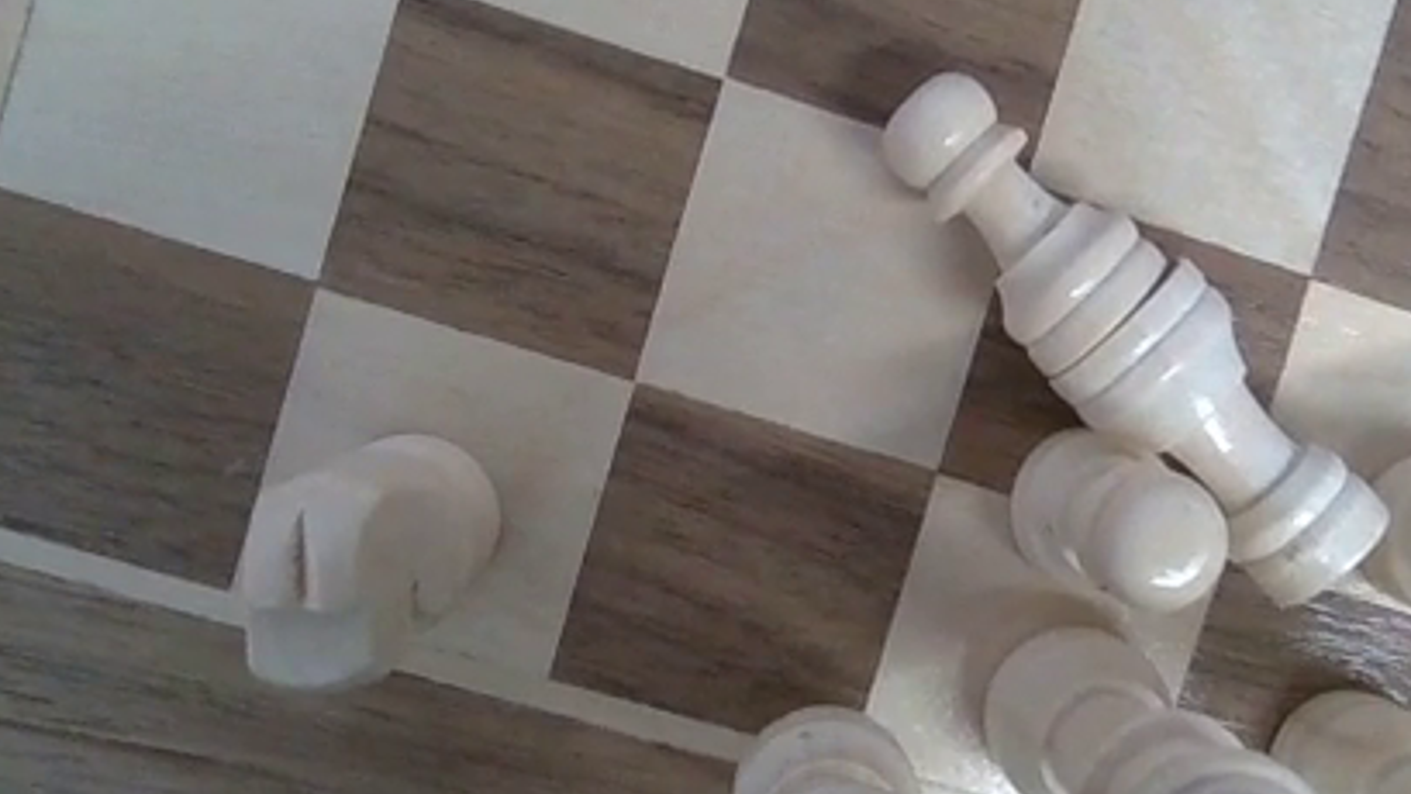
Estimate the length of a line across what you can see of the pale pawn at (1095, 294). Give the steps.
Real size ≈ 5.8 cm
Opposite edges: (915, 91), (1343, 574)
Apparent size = sqrt((1343 - 915)^2 + (574 - 91)^2) = 645 px
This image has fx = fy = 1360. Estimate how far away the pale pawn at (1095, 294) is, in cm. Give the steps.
Depth = focal length * real size / apparent size = 1360 * 5.8 / 645 = 12.2 cm
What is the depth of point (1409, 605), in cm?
13.6
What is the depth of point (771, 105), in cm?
12.8
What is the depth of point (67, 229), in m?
0.122
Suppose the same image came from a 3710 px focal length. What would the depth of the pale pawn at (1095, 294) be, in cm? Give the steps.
Depth = focal length * real size / apparent size = 3710 * 5.8 / 645 = 33.4 cm
